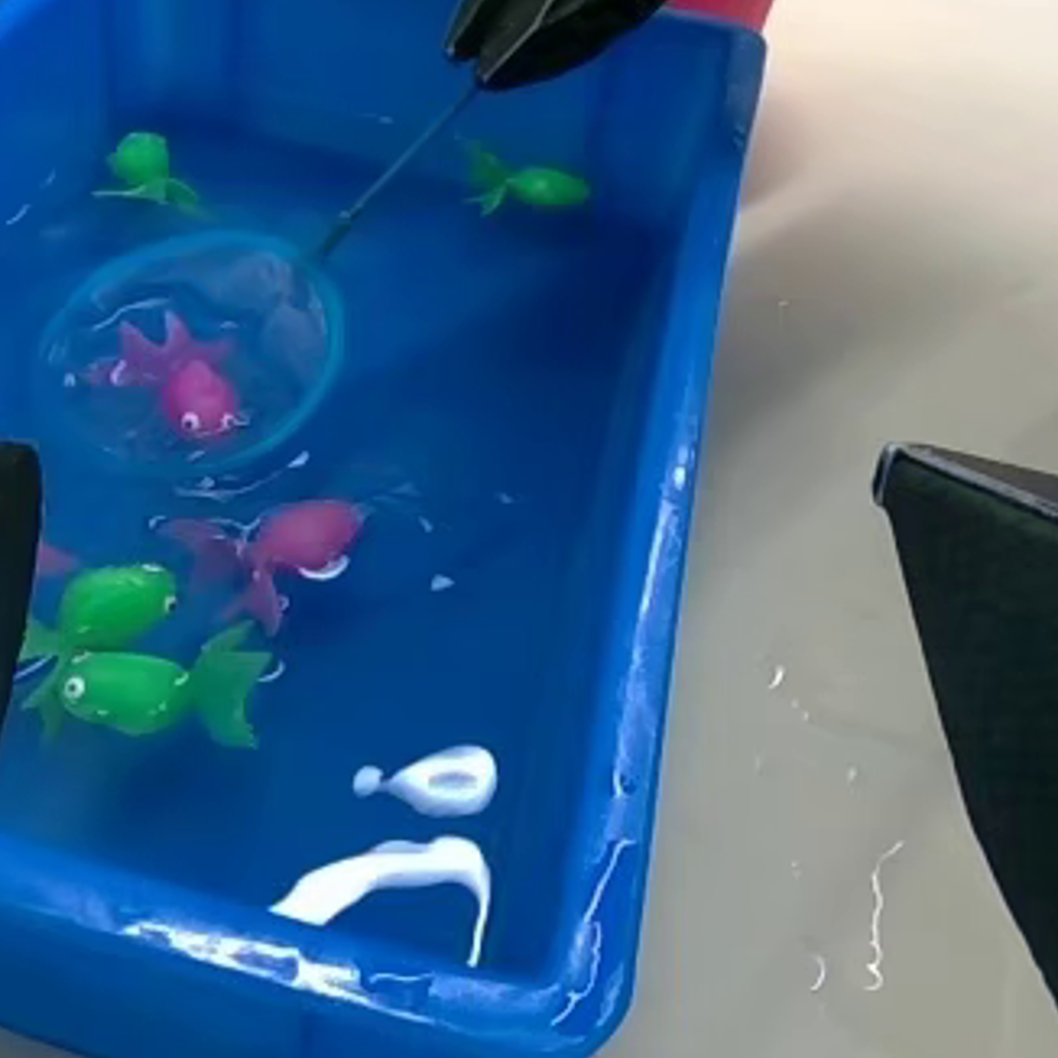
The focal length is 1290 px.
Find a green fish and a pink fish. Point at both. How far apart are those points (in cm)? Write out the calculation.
Green fish: pixel (128, 689), depth: about 23.4 cm
Pink fish: pixel (303, 540), depth: about 27.2 cm
Difference in the image plane: about 3.7 cm
Depth difference = 27.2 - 23.4 = 3.8 cm
Total distance = sqrt(difference in the image plane^2 + depth difference^2) = sqrt(3.7^2 + 3.8^2) = 5.3 cm
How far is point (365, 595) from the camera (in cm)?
26.7
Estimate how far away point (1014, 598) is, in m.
0.082
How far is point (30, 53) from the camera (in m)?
0.333
